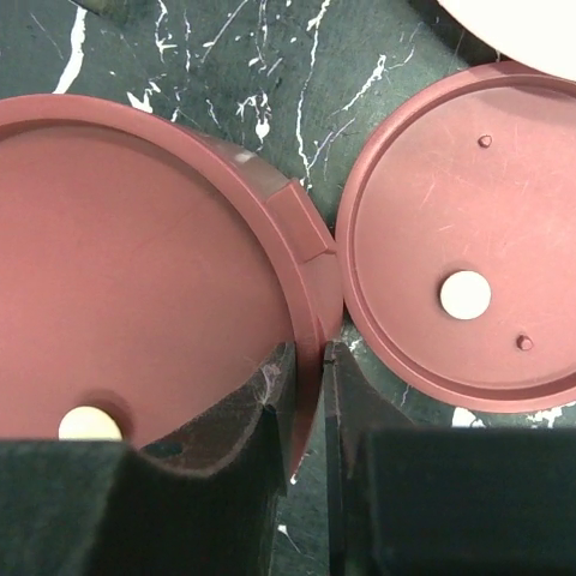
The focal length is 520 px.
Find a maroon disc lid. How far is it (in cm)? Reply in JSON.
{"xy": [131, 249], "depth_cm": 15.1}
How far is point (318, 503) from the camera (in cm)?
26.2
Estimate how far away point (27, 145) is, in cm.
14.9
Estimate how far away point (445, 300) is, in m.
0.22
